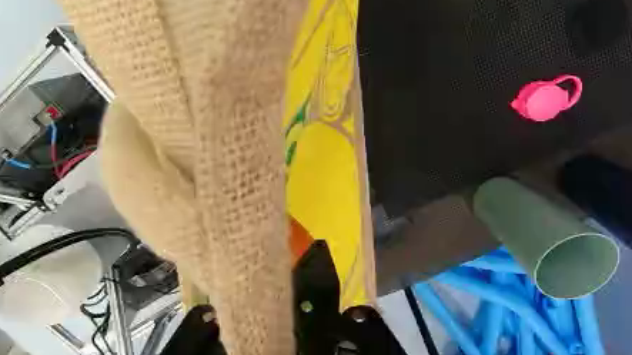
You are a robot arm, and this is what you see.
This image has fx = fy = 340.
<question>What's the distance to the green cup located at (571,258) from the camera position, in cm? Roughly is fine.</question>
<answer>Along the camera's viewing axis, the green cup located at (571,258) is 40 centimetres out.</answer>
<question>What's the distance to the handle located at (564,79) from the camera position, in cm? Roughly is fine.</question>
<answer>Along the camera's viewing axis, the handle located at (564,79) is 45 centimetres out.</answer>
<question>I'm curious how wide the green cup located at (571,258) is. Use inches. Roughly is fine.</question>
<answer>Side to side, the width of the green cup located at (571,258) is about 3 inches.</answer>
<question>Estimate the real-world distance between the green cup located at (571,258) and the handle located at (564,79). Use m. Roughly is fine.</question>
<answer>Measured in 3D, the distance from the green cup located at (571,258) to the handle located at (564,79) is 0.24 metres.</answer>
